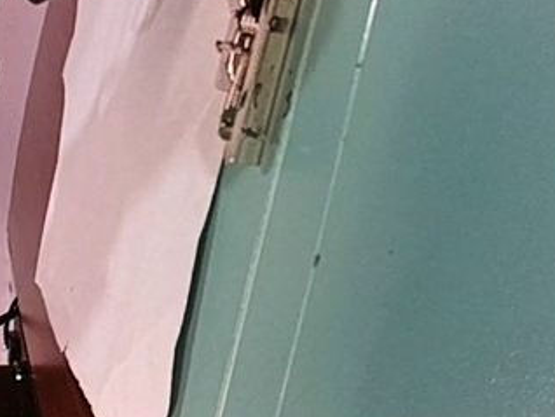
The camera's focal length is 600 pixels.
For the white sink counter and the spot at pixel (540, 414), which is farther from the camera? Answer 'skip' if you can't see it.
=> skip
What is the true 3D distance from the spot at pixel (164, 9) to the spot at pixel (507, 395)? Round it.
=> 16 centimetres.
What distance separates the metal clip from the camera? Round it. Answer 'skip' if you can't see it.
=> 12 centimetres.
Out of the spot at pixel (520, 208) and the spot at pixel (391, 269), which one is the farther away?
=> The spot at pixel (391, 269).
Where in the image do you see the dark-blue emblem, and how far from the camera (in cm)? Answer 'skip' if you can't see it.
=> skip
